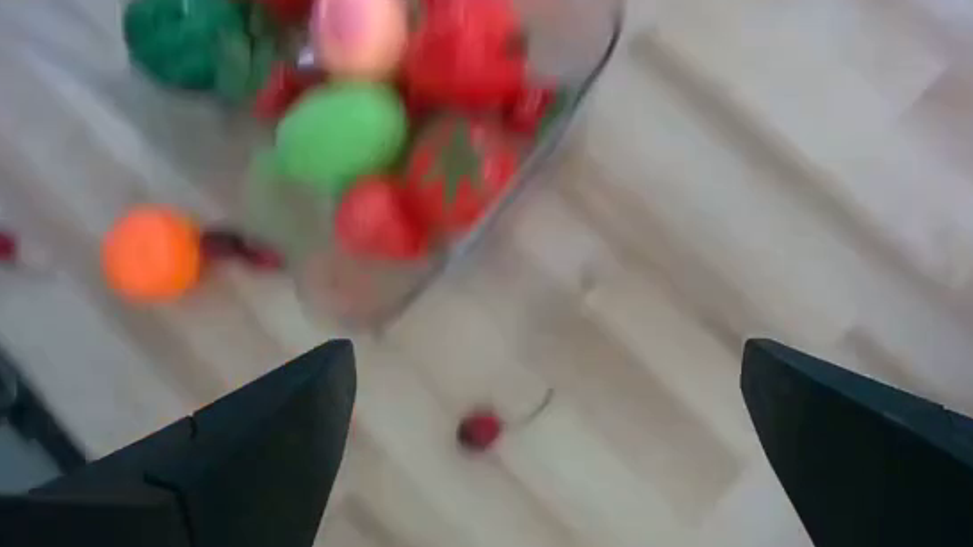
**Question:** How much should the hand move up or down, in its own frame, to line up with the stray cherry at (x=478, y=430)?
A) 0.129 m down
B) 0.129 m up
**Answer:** A)

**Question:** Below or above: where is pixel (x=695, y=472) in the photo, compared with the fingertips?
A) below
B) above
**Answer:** A)

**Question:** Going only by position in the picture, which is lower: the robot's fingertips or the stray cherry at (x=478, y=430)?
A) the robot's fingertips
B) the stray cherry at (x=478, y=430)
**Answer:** B)

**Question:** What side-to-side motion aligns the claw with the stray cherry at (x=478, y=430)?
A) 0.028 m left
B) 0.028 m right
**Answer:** A)

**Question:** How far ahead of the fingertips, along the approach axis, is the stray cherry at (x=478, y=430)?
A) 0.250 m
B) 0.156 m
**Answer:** B)

